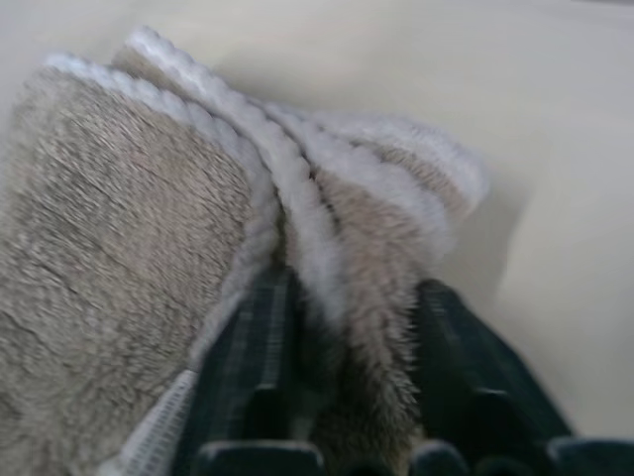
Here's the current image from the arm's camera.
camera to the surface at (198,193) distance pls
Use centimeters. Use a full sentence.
Looking through the camera, the surface at (198,193) is about 10.0 centimeters away.
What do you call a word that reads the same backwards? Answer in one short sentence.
It's called a palindrome.
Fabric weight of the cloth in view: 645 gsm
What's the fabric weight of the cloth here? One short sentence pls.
The cloth's fabric weight is 645 gsm.
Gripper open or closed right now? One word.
Open
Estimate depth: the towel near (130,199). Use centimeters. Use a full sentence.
The z-distance from the camera to the towel near (130,199) is 10.2 centimeters.
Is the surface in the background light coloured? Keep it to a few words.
Yes, it's pale.
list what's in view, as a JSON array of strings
["towel", "gripper fingers", "pale surface"]
